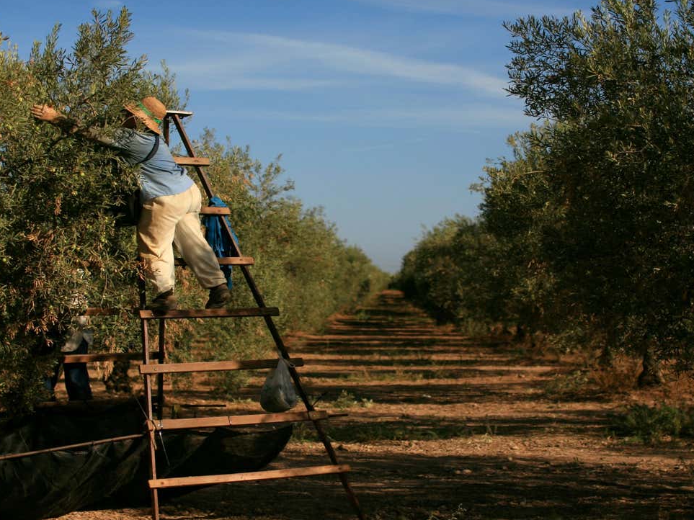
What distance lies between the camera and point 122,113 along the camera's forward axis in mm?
7597

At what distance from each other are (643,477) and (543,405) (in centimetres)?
762

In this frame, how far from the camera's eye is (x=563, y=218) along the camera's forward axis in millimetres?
14313

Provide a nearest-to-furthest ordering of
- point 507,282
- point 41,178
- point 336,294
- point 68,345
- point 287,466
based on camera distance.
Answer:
point 41,178
point 68,345
point 287,466
point 507,282
point 336,294

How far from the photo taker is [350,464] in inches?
448

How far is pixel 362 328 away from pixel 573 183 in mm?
44517

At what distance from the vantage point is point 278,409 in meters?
7.93

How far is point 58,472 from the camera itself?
7.64 meters

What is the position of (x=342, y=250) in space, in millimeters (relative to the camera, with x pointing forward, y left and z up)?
(61532, 304, 678)

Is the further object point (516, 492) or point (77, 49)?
point (516, 492)

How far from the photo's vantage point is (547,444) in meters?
12.8

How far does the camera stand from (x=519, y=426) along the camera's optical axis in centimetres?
1487

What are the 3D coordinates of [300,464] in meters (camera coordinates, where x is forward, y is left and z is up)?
(11.44, 0.64, -2.86)

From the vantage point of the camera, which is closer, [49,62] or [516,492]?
[49,62]

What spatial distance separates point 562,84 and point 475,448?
6199 millimetres

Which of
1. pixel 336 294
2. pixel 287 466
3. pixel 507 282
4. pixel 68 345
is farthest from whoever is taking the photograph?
pixel 336 294

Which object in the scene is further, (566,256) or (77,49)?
(566,256)

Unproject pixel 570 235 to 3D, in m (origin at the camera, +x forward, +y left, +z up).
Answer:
(9.85, -2.72, 0.30)

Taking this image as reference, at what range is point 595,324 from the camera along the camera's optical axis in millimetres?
10128

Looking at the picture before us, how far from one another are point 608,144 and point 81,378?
6454 millimetres

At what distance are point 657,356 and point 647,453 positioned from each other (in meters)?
3.77

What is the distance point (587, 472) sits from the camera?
1060cm

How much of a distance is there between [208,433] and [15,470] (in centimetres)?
181
